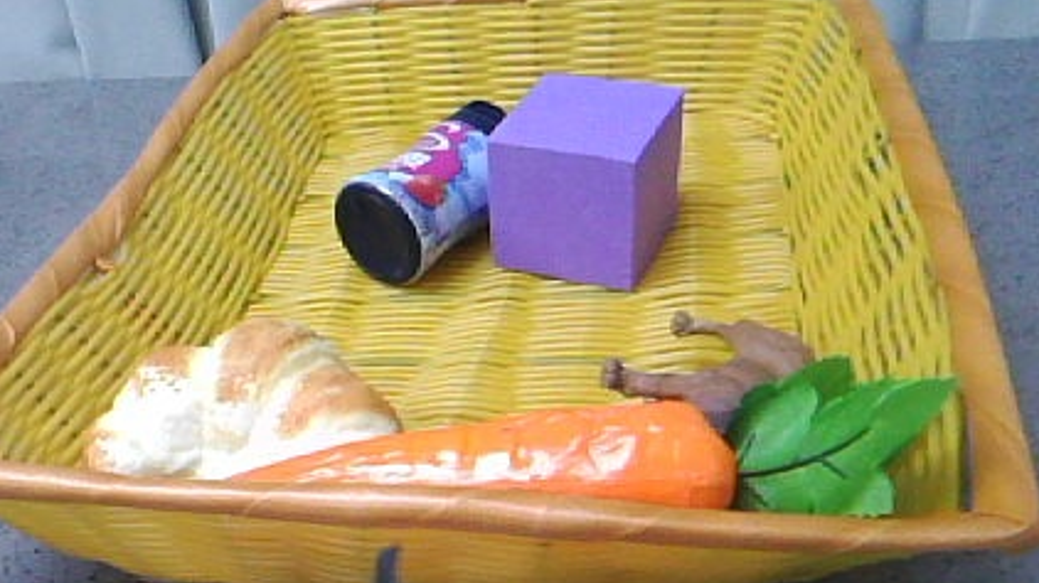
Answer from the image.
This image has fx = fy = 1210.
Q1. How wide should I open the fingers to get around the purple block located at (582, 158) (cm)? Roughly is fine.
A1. Around 7cm

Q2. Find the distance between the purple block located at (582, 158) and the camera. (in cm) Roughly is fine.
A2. Around 45cm

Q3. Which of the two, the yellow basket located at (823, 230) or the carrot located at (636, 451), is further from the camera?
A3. The yellow basket

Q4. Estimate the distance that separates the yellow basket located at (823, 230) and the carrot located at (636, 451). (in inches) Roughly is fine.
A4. Around 8in

